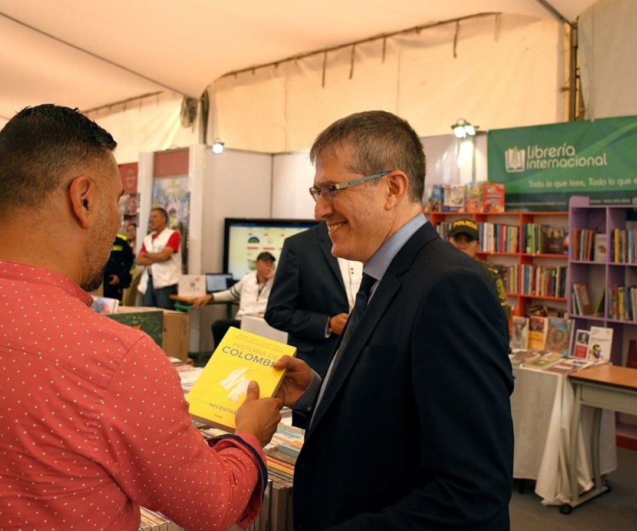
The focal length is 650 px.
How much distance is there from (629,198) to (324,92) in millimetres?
4547

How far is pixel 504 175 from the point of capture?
6.86 m

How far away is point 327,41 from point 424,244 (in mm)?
7388

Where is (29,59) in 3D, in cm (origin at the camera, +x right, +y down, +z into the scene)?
(-442, -314, 988)

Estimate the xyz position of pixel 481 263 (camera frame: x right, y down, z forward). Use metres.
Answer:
(1.16, -0.01, 4.60)

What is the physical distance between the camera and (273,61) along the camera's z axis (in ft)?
31.6

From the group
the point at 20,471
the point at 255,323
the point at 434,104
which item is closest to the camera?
the point at 20,471

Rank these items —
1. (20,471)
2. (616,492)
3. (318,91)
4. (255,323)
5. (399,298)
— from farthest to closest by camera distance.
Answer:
1. (318,91)
2. (255,323)
3. (616,492)
4. (399,298)
5. (20,471)

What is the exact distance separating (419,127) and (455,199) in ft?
3.91

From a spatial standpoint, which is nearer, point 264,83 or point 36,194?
point 36,194

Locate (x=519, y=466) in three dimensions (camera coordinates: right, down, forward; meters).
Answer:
(1.36, 1.36, 4.38)

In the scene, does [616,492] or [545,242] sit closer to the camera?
[616,492]

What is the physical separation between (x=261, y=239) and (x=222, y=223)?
0.60 metres

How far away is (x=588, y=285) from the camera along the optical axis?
21.0 ft

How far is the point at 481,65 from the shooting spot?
7227 millimetres

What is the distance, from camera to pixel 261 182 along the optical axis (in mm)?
9438

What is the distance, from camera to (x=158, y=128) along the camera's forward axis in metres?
12.0

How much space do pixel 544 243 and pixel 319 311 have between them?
3.91 m

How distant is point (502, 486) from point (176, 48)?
328 inches

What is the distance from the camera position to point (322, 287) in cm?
343

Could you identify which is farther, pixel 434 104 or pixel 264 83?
pixel 264 83

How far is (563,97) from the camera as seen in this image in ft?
21.6

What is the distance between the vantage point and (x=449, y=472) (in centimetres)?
116
